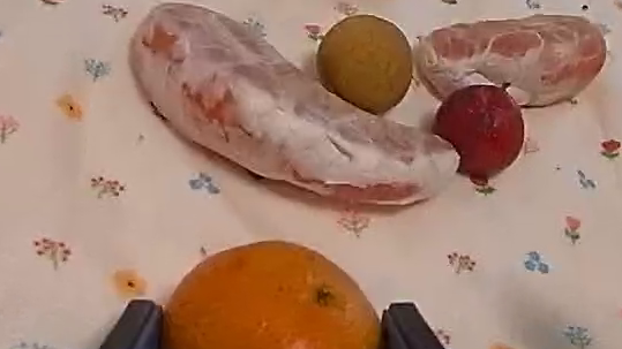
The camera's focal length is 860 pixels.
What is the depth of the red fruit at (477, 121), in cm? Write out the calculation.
True size: about 2.5 cm
Opposite edges: (456, 91), (508, 166)
Size in the image = sqrt((508 - 456)^2 + (166 - 91)^2) = 91 px
Depth = focal length * true size / size in the image = 860 * 2.5 / 91 = 23.6 cm
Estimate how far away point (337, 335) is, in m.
0.136
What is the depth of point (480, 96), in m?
0.226
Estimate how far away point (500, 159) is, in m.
0.225
